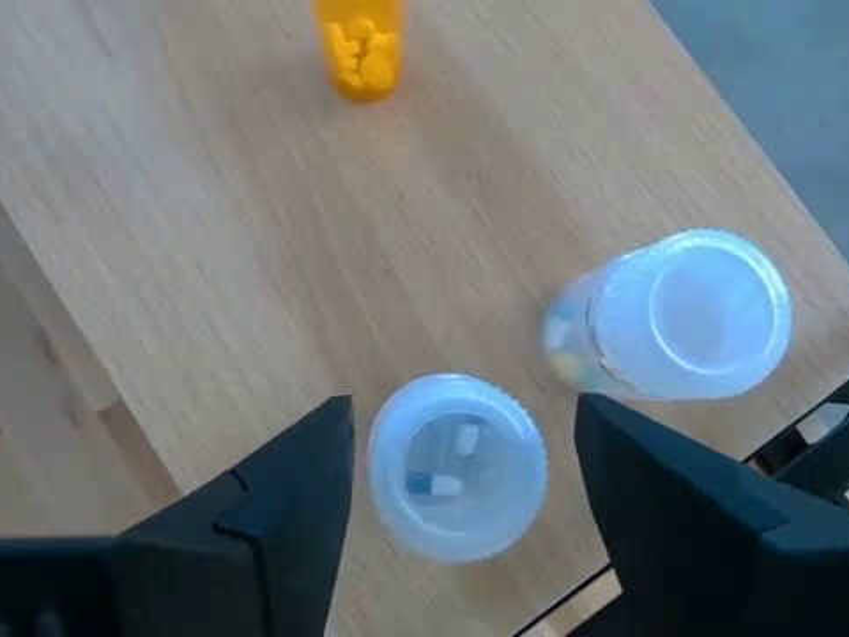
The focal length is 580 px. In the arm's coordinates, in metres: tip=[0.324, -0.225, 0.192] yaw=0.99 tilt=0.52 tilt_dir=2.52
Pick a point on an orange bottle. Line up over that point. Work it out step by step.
Orange bottle: at (361, 43)
Going straight down, the gripper lands at: (476, 416)
Gap right in the image ~ -0.027 m
Gap up in the image ~ 0.103 m
Image right, in the arm's axes = (cos(yaw), sin(yaw)) = (cos(0.99), sin(0.99)) = (0.549, 0.836)
Image up, in the arm's axes = (-sin(yaw), cos(yaw)) = (-0.836, 0.549)
Move = gap right * image right + gap up * image up = -0.027 * (0.549, 0.836) + 0.103 * (-0.836, 0.549) = (-0.101, 0.034) m
Goal = tip + move = (0.324, -0.225) + (-0.101, 0.034) = (0.223, -0.191) m
Length of the move = sqrt((-0.101)**2 + 0.034**2) = 0.107 m
Already lined up (within 0.02 m)? 0.107 >= 0.02, so no
